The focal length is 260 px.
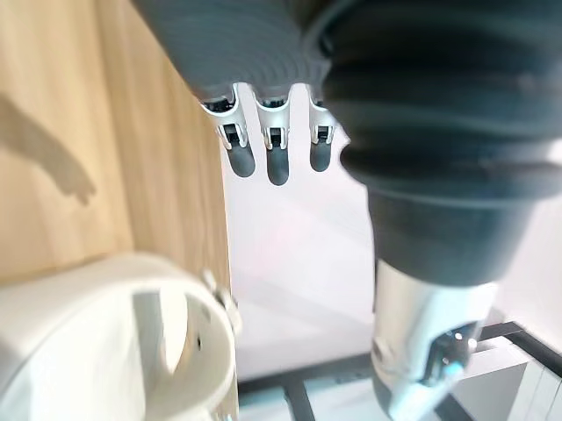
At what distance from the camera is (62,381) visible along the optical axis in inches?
3.44

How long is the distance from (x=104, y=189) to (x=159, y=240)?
0.052m

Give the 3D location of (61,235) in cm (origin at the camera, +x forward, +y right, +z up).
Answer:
(13.7, -11.6, -0.9)

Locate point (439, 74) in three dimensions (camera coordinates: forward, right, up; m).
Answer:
(0.042, 0.024, 0.023)

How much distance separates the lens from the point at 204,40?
0.063 metres

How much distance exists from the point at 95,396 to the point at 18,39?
0.155m

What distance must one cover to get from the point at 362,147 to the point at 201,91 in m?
0.058

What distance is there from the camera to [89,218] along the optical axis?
16.4cm

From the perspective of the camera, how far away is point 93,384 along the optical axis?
4.06 inches

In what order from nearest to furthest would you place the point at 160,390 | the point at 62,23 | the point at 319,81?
the point at 319,81 < the point at 62,23 < the point at 160,390

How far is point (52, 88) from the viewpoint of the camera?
0.447ft

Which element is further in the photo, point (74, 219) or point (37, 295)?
point (74, 219)

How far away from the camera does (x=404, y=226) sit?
61mm

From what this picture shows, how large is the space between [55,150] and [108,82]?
0.060 metres

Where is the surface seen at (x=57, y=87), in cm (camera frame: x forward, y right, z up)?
(14.1, -12.2, 7.0)

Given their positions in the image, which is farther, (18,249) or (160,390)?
(160,390)

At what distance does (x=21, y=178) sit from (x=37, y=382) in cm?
7.9

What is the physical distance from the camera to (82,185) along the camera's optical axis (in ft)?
0.521

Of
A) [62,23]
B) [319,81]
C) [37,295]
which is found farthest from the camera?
[62,23]

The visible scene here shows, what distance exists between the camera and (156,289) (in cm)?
17.1

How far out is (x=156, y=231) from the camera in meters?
0.203
